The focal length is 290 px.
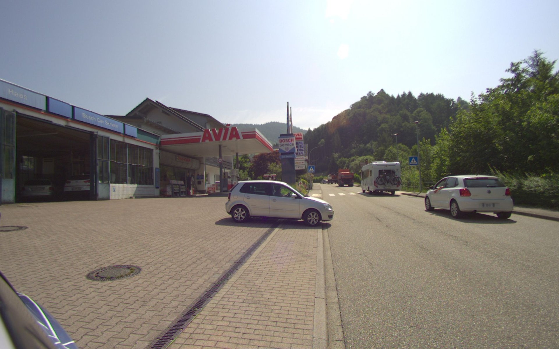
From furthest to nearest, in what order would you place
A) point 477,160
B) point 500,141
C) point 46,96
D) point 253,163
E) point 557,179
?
point 253,163, point 477,160, point 500,141, point 46,96, point 557,179

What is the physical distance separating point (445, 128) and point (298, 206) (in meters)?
21.8

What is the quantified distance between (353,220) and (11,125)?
1423cm

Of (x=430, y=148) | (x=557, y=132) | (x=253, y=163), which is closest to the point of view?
(x=557, y=132)

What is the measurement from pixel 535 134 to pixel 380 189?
1088cm

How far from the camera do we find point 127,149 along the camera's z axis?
19499 mm

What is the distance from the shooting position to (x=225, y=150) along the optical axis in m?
27.1

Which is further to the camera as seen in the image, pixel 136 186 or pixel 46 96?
pixel 136 186

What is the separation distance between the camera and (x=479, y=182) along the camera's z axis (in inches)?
344

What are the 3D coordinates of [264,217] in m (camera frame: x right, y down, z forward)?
(-0.37, 1.48, 9.93)

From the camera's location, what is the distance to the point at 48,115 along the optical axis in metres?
13.7

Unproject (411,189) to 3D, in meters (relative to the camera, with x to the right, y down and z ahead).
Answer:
(13.33, 1.54, 28.35)

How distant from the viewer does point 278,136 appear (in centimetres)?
2067

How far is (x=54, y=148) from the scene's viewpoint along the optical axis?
21402 millimetres

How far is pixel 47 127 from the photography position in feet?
56.4

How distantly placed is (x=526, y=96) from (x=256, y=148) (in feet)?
61.5

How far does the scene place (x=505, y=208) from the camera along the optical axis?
843cm

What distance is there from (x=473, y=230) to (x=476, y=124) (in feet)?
43.1

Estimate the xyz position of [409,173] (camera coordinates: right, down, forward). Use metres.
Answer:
(15.42, -0.05, 33.44)

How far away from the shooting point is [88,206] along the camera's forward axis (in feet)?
41.3

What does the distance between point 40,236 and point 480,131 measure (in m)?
22.0

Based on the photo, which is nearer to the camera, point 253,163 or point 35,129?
point 35,129

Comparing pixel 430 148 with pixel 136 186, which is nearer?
pixel 136 186
